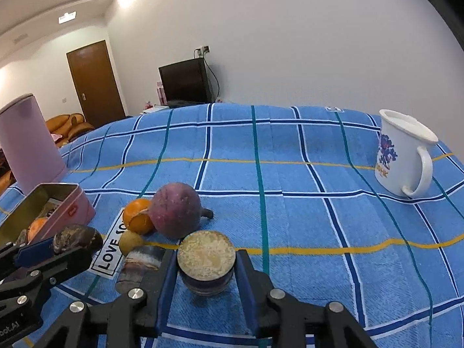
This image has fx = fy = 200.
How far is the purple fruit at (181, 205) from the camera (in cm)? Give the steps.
Actual size ≈ 4.8 cm
Opposite edges: (154, 226), (197, 194)
Apparent size = √((197 - 154)² + (226 - 194)²) = 54 px
Distance = focal length · actual size / apparent size = 200 · 4.8 / 54 = 17.8 cm
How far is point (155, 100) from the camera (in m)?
2.59
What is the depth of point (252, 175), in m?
0.26
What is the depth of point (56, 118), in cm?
275.8
